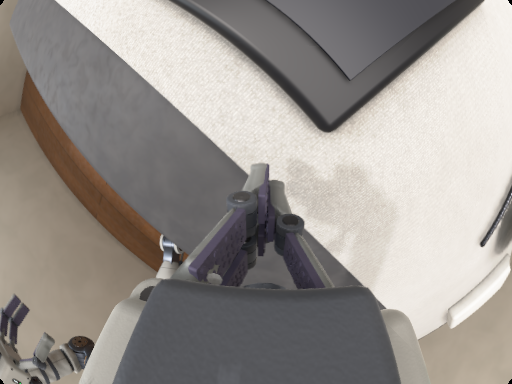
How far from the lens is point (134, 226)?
1.295 meters

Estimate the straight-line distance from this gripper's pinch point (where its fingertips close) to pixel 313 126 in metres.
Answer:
0.100

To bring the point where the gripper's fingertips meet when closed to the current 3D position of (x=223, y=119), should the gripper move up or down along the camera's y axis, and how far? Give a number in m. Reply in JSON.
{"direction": "up", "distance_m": 0.081}

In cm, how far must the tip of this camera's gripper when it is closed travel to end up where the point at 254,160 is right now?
8.2

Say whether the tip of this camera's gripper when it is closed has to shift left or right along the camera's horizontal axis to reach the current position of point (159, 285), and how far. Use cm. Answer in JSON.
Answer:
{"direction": "left", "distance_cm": 2.1}

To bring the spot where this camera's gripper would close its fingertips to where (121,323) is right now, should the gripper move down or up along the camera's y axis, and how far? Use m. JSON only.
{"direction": "down", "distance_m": 0.025}

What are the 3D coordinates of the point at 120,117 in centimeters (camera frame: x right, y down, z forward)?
(-18.2, -10.0, 19.8)

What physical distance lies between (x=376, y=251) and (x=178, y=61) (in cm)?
37.0

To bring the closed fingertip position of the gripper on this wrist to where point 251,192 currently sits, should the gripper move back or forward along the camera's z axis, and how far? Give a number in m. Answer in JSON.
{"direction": "back", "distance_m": 0.038}

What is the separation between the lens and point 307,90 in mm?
142

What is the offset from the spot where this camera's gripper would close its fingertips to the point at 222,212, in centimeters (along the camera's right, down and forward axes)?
(-5.2, 2.1, 11.9)

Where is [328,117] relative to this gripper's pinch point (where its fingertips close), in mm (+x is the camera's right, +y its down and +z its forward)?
(56, -72, 19)

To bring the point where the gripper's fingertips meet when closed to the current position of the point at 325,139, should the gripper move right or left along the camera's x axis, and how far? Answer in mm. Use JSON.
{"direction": "right", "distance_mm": 64}

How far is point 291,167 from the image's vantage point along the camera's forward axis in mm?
203

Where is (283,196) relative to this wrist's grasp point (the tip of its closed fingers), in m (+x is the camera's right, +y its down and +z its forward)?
(0.010, -0.003, -0.012)

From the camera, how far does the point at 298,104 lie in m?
0.156

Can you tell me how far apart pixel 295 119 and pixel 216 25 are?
0.120 metres

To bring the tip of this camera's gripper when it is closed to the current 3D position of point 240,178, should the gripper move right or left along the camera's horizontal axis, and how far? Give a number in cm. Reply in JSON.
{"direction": "left", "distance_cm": 2.6}

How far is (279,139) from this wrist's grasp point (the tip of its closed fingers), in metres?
0.085

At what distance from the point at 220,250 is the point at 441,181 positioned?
31.0cm
